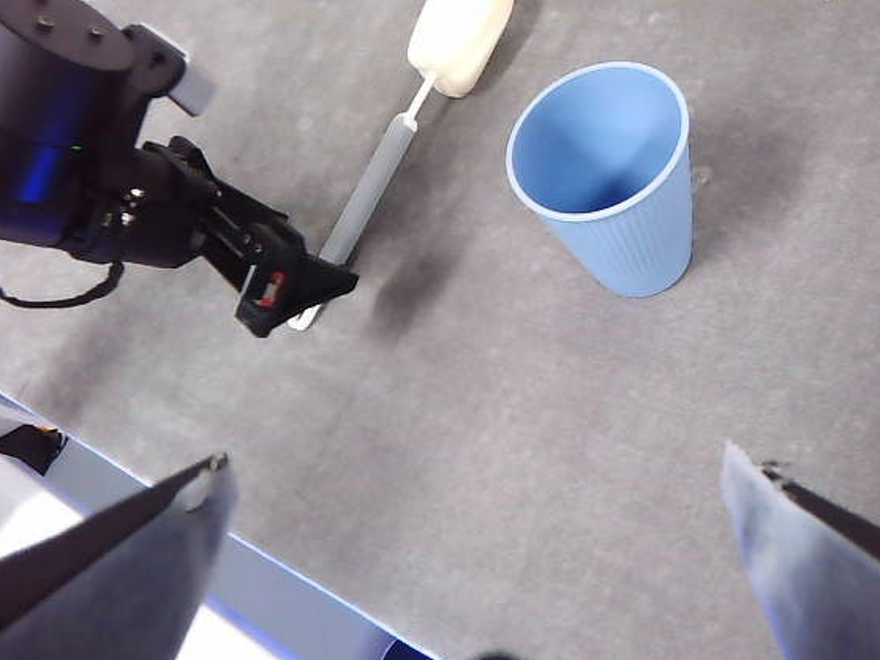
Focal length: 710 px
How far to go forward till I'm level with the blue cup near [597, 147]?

26.4 cm

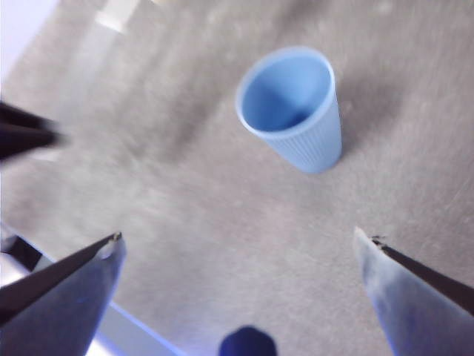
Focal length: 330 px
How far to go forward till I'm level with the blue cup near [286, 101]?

21.7 cm

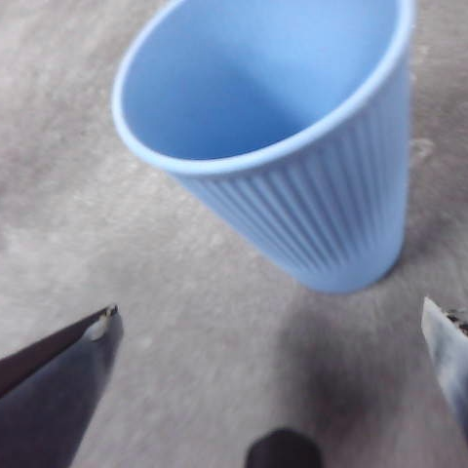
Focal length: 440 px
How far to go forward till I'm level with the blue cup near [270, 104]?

6.3 cm

